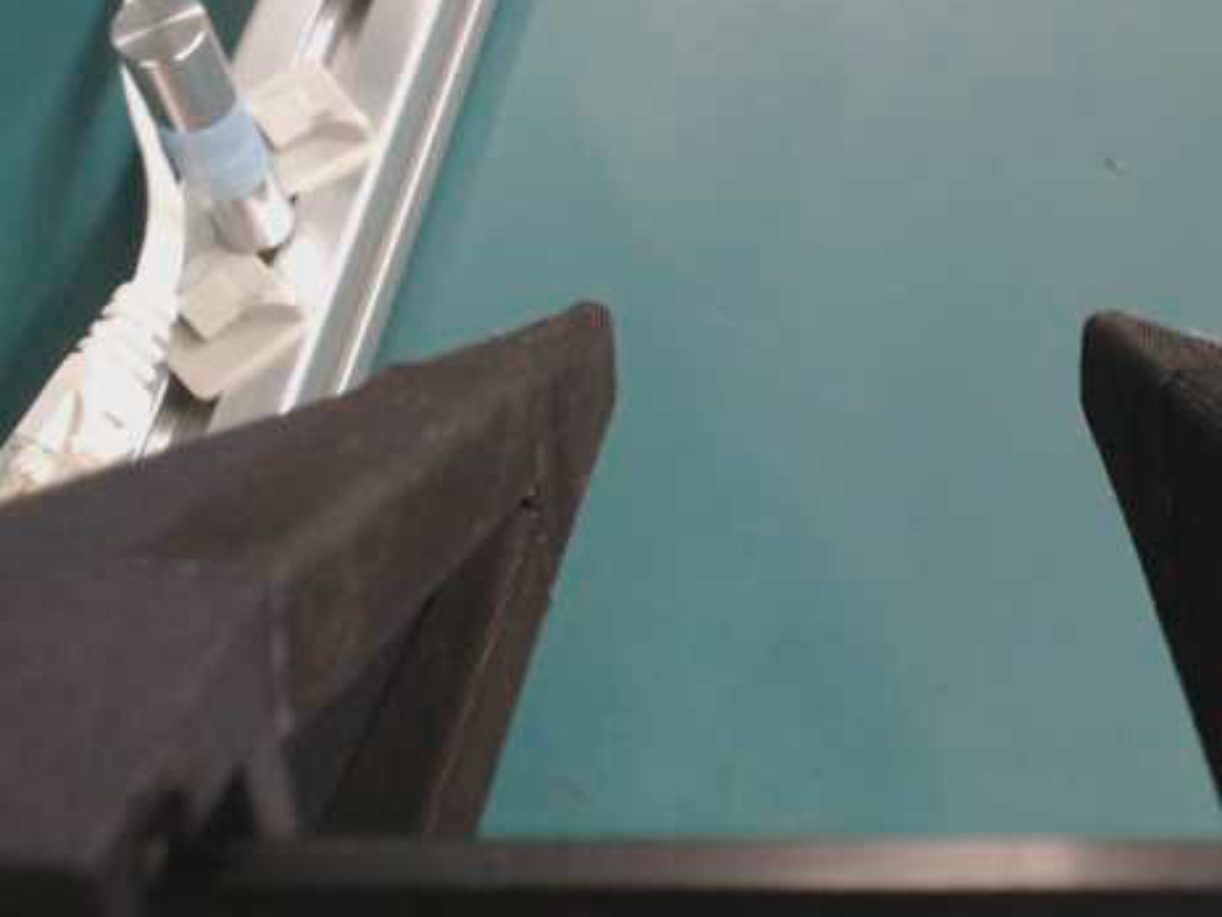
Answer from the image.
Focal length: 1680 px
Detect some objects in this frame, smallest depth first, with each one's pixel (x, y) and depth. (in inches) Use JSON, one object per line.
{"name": "white plastic bracket", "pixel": [240, 317], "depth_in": 9.7}
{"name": "white plastic bracket", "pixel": [317, 135], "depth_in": 10.3}

